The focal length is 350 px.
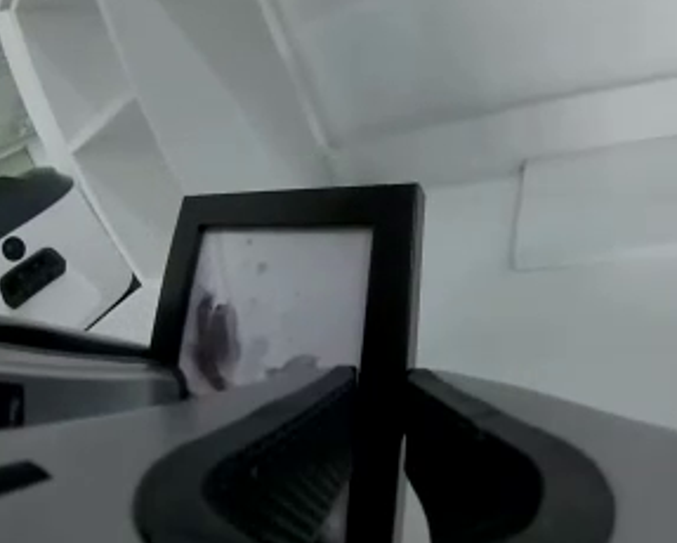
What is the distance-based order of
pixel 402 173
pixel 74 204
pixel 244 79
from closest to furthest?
1. pixel 244 79
2. pixel 402 173
3. pixel 74 204

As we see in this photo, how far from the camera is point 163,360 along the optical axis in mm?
152

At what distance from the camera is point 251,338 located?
141mm

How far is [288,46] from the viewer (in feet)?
1.537

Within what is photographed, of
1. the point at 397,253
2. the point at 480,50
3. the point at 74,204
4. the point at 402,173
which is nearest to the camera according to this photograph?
the point at 397,253

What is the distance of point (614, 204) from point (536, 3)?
0.248 metres

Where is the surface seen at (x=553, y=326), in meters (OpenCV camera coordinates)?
(0.134, 0.040, 0.203)

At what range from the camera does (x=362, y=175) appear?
1.682 feet

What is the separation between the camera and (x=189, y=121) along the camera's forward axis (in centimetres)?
34.8

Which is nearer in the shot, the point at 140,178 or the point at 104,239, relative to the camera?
the point at 140,178

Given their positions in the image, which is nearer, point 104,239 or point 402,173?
point 402,173

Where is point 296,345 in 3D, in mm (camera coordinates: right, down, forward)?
(-16, 27, 133)

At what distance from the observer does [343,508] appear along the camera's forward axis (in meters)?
0.120

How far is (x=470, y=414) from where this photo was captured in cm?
8.4

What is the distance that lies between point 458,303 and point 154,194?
0.535 metres

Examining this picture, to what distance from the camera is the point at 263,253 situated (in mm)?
142

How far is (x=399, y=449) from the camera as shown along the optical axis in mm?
116

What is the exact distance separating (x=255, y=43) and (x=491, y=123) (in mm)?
327

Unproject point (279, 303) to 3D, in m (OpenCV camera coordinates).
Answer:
(-0.022, 0.012, 0.138)

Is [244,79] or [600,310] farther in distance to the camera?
[244,79]

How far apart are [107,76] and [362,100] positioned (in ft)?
1.420

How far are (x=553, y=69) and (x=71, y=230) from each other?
1009 millimetres

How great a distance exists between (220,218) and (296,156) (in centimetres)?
35.3
